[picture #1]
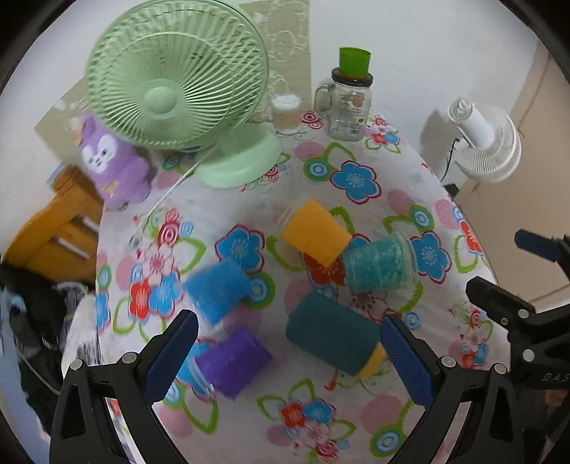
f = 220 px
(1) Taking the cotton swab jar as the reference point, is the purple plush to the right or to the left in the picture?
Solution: Left
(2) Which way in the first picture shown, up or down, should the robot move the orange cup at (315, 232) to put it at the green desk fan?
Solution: Up
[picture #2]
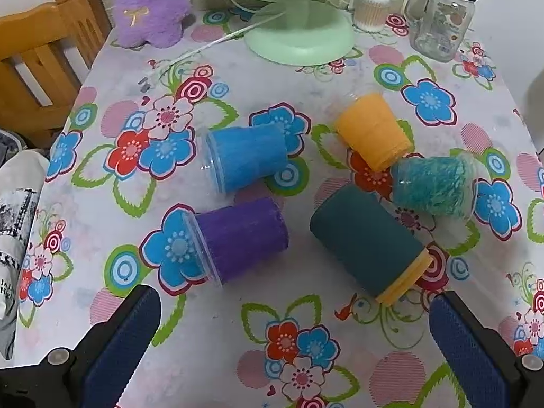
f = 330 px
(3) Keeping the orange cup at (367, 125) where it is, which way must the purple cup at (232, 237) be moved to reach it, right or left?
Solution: Right
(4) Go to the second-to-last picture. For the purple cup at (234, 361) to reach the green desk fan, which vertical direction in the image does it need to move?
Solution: Up
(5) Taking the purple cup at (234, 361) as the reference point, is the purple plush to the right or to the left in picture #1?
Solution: Left
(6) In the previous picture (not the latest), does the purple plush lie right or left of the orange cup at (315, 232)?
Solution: Left
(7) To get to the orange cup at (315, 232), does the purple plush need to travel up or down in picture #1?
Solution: Down
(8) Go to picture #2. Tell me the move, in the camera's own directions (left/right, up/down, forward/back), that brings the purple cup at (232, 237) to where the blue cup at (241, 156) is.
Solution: Right 0.0 inches, up 2.8 inches and forward 1.7 inches
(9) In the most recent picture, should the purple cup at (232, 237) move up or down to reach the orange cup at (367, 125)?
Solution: Up
